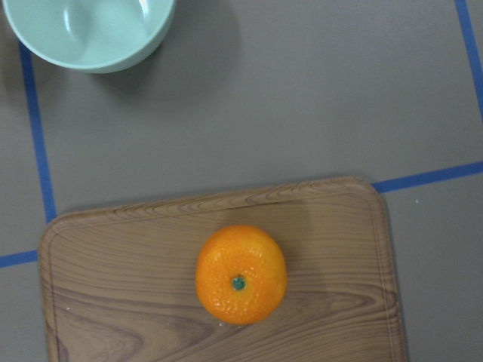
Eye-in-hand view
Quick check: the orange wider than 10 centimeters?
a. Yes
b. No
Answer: b
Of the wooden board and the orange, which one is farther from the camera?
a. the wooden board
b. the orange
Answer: a
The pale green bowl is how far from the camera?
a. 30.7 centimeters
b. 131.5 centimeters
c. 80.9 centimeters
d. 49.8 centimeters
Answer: a
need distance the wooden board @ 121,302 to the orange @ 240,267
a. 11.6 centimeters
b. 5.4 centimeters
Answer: a
